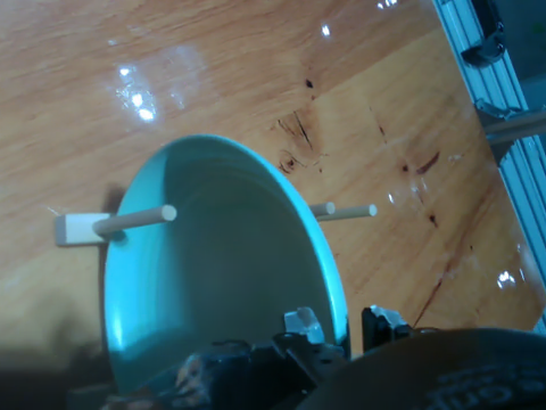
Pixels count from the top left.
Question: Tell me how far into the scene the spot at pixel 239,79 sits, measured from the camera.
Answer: 18.1 inches

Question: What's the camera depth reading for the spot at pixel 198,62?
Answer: 17.1 inches

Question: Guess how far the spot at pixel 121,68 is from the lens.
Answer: 15.2 inches

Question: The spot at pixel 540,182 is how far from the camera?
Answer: 33.1 inches

